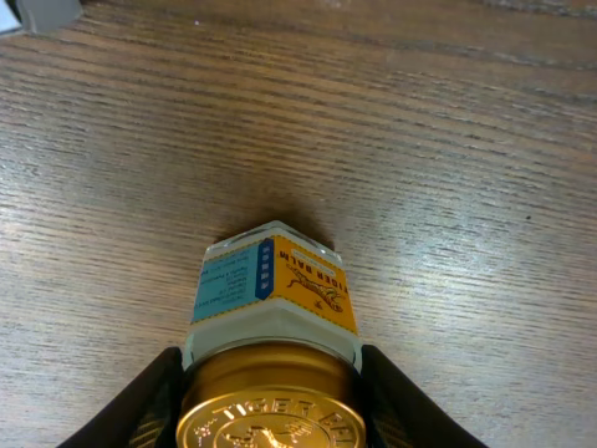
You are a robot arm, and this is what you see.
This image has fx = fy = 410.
camera to the surface at x=226, y=183 distance pls
[A] 10.5 cm
[B] 6.3 cm

A

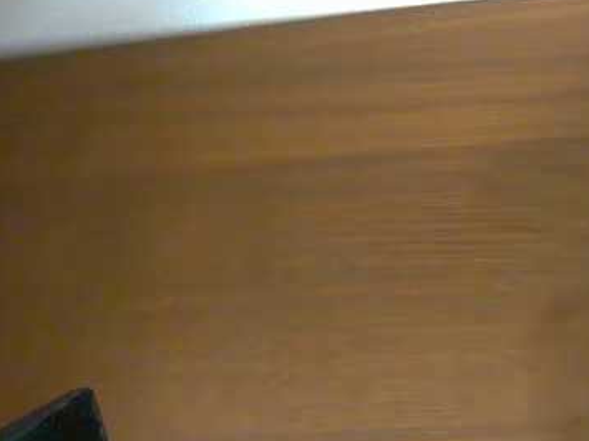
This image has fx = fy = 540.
camera to the surface at x=350, y=433 distance pls
[A] 41.8 cm
[B] 80.2 cm

A

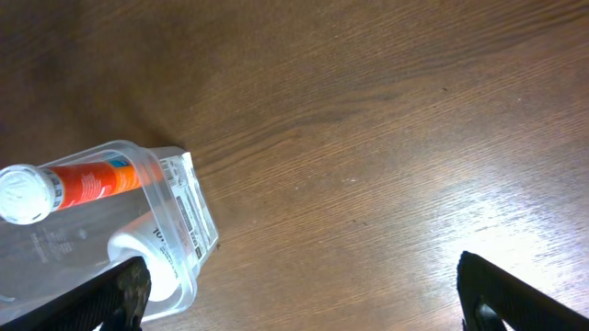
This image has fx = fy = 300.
camera to the surface at x=110, y=309 distance pls
[A] 3.6 cm
[B] 7.6 cm
[C] 1.7 cm
[D] 0.8 cm

B

